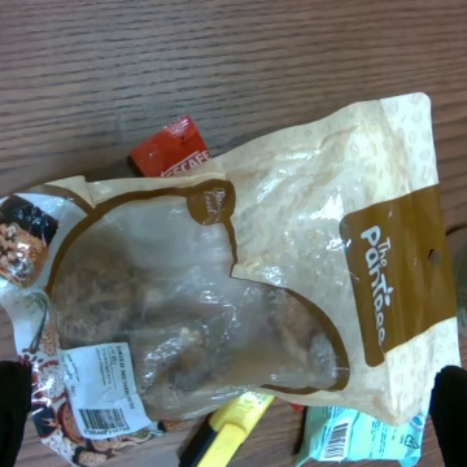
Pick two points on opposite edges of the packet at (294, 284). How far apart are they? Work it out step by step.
Real size ≈ 19.8 cm
Edge pixels: (46, 348), (446, 246)
Size in pixels = √((446 - 46)² + (348 - 246)²) = 413 px
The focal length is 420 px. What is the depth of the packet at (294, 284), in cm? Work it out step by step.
Distance from the camera = focal length × real size / size in pixels = 420 × 19.8 / 413 = 20.1 cm
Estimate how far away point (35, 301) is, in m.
0.195
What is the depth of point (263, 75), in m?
0.221
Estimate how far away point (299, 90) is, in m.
0.226
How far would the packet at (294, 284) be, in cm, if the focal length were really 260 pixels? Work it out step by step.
Distance from the camera = focal length × real size / size in pixels = 260 × 19.8 / 413 = 12.5 cm
